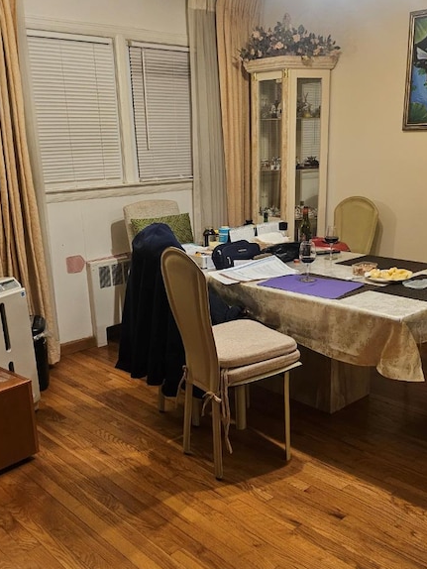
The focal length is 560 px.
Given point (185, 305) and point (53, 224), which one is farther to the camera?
point (53, 224)

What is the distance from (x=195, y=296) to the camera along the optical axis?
90.0 inches

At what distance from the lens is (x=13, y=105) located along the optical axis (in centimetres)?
346

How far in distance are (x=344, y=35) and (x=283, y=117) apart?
0.73 meters

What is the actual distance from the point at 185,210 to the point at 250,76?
120 cm

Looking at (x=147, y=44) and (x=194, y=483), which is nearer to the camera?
(x=194, y=483)

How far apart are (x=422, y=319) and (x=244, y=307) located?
0.91 metres

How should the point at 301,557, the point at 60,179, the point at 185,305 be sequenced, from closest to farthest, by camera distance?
the point at 301,557
the point at 185,305
the point at 60,179

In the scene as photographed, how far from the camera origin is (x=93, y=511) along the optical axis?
229 centimetres

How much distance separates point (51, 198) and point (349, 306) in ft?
7.76

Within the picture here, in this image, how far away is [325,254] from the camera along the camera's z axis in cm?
330

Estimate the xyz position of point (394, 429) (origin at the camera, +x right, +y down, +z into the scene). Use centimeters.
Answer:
(93, 74, 284)

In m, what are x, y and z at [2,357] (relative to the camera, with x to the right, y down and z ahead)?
(-1.10, 0.38, 2.96)

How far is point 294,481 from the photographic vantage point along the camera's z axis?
243cm

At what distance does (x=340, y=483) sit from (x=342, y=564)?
495 mm

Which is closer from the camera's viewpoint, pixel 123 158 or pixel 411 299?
pixel 411 299

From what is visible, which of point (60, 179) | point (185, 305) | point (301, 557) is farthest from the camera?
point (60, 179)

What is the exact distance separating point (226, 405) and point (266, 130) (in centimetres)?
281

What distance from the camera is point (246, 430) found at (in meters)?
2.89

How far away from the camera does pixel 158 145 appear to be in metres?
4.41

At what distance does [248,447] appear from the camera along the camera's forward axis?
8.94 feet

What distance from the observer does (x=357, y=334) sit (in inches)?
91.8

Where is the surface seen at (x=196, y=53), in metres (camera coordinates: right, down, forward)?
(-0.13, -1.79, 4.45)
